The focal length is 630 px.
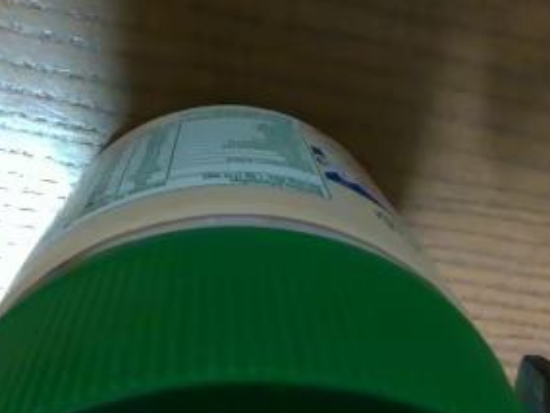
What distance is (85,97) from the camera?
117 mm

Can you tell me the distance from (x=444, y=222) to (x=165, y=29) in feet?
0.226

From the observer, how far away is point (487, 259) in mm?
136

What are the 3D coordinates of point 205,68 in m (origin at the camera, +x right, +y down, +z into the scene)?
(-0.013, -0.026, 0.117)

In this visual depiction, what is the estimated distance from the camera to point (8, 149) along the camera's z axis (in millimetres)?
119

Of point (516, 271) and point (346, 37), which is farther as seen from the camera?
point (516, 271)

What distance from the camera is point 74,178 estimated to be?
0.400ft

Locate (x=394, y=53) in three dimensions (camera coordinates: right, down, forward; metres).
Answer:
(0.023, -0.029, 0.119)

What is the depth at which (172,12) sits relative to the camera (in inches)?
4.44

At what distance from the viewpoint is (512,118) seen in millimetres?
126

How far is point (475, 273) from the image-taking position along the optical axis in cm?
13.7

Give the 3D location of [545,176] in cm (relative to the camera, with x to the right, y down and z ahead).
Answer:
(5.5, -0.6, 13.1)

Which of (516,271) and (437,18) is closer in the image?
(437,18)

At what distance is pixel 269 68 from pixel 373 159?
0.091 feet

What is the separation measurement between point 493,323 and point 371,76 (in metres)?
0.063

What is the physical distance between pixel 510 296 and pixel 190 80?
0.084 meters

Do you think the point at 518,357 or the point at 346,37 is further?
the point at 518,357

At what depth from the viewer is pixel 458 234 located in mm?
134

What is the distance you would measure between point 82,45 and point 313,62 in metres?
0.043

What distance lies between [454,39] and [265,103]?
0.124 feet

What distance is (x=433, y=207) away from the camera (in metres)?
0.131
